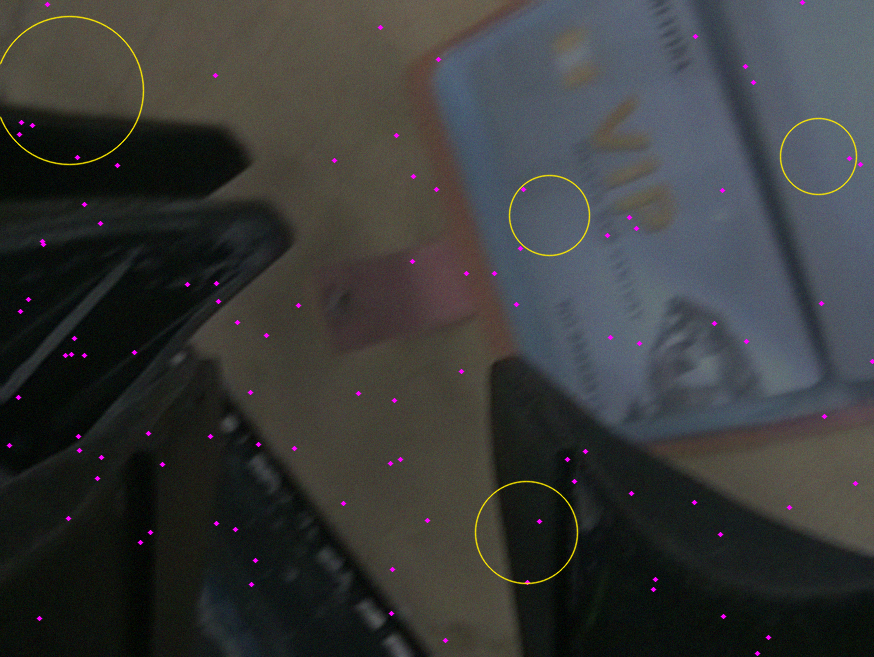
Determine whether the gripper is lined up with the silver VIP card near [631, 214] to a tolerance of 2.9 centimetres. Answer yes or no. no
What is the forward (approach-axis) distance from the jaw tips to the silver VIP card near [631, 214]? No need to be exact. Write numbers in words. five centimetres
